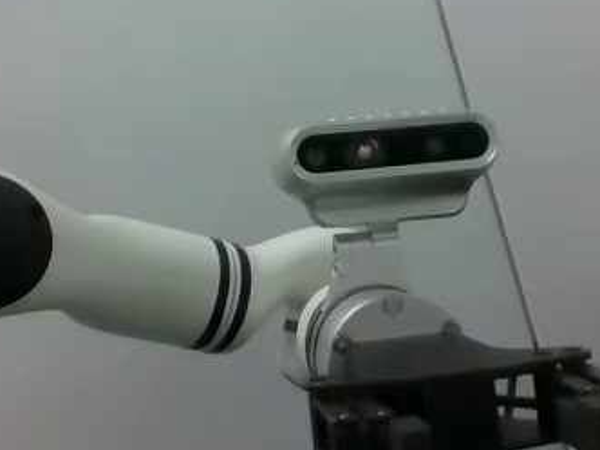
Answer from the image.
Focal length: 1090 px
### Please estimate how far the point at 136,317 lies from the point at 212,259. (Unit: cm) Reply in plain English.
It's about 4.5 centimetres.

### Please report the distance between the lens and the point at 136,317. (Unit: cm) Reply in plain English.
The point at 136,317 sits about 49.1 centimetres away.

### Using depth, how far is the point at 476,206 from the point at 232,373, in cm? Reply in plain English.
Looks like 20.1 centimetres.

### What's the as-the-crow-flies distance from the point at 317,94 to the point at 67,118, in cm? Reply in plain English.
That's roughly 17.3 centimetres.

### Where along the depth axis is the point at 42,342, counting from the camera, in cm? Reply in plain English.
The depth is 75.5 centimetres.

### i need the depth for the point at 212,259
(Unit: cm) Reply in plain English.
The depth is 51.1 centimetres.

